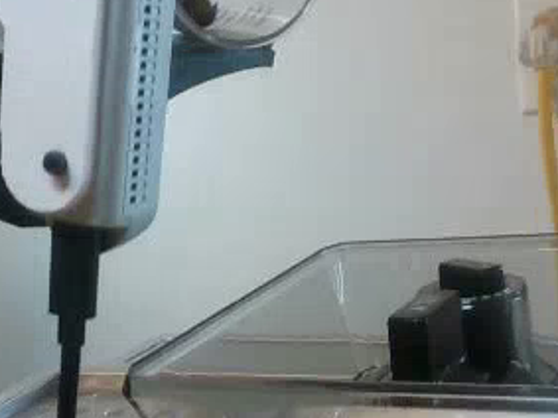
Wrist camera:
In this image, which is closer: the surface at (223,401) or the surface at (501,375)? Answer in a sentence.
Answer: It looks like the surface at (223,401) is nearer.
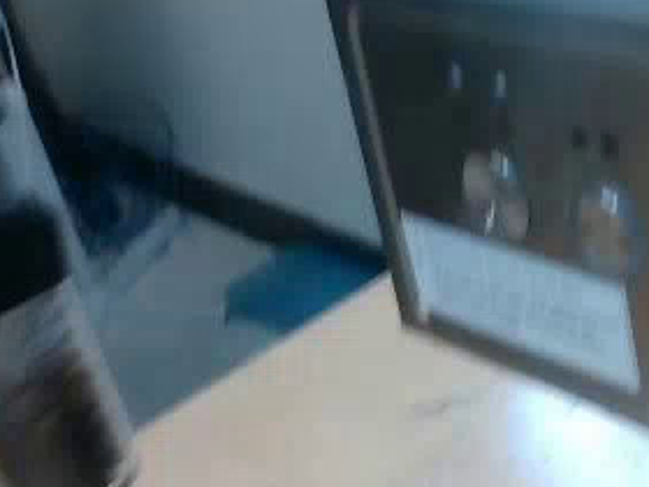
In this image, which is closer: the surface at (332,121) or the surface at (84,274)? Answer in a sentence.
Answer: It looks like the surface at (332,121) is nearer.
